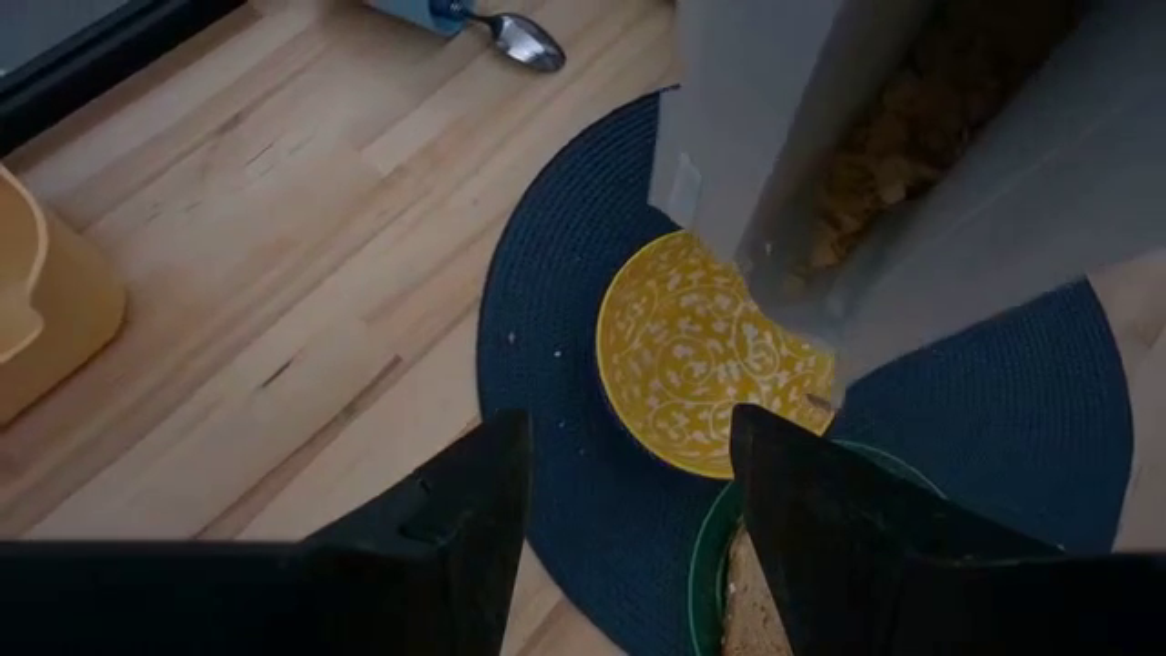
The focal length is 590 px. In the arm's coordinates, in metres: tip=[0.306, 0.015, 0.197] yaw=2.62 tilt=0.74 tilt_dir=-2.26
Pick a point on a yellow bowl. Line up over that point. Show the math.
Yellow bowl: pixel (702, 356)
Spot straight below the gripper: (548, 518)
Offset right in the picture ≈ 0.073 m
Offset up in the picture ≈ 0.076 m
Picture right, in the arm's axes = (cos(yaw), sin(yaw)) = (cos(2.62), sin(2.62)) = (-0.867, 0.498)
Picture up, in the arm's axes = (-sin(yaw), cos(yaw)) = (-0.498, -0.867)
Move = offset right × picture right + offset up × picture up = 0.073 × (-0.867, 0.498) + 0.076 × (-0.498, -0.867) = (-0.101, -0.030) m
Goal = tip + move = (0.306, 0.015) + (-0.101, -0.030) = (0.205, -0.015) m
Length of the move = √((-0.101)² + (-0.030)²) = 0.105 m
Lined up already (within 0.02 m)? 0.105 ≥ 0.02, so no
